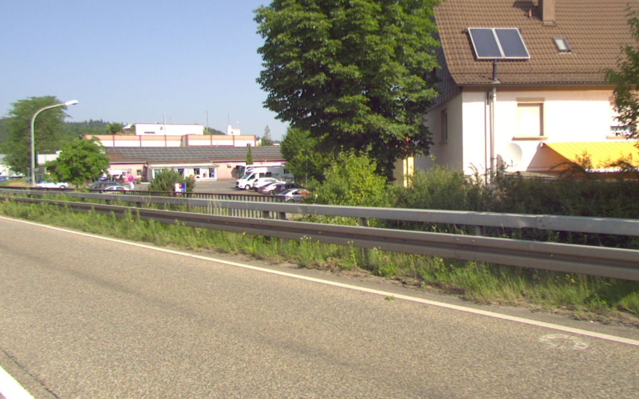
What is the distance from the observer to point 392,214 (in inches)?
395

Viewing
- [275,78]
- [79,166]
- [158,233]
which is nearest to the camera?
[158,233]

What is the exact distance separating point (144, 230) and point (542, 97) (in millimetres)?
13833

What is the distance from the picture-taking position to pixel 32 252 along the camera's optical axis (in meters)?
11.6

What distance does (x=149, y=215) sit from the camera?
13.3 m

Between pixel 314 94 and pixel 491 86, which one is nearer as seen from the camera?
pixel 491 86

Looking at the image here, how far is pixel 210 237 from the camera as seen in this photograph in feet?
32.8

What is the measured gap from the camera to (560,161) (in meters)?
17.1

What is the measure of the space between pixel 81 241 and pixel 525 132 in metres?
14.7

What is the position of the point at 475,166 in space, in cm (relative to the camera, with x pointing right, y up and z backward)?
(571, 115, -1724)

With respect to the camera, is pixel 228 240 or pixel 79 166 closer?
pixel 228 240

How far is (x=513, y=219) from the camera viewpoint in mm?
7706

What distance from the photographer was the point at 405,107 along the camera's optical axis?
20.5m

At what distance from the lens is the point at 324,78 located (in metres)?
18.2

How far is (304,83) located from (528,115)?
8368 millimetres

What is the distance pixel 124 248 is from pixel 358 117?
900 cm

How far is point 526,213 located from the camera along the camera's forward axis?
24.8 ft

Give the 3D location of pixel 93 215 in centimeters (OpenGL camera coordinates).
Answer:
(-621, -39, -1418)

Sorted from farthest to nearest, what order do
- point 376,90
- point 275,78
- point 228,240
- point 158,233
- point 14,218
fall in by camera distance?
point 14,218, point 275,78, point 376,90, point 158,233, point 228,240

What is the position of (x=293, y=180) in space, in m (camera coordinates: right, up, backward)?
(-3.09, 2.27, -60.07)

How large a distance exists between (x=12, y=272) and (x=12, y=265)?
94 centimetres

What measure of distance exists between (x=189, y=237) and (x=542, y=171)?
1268cm

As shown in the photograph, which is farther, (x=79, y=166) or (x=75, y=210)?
(x=79, y=166)
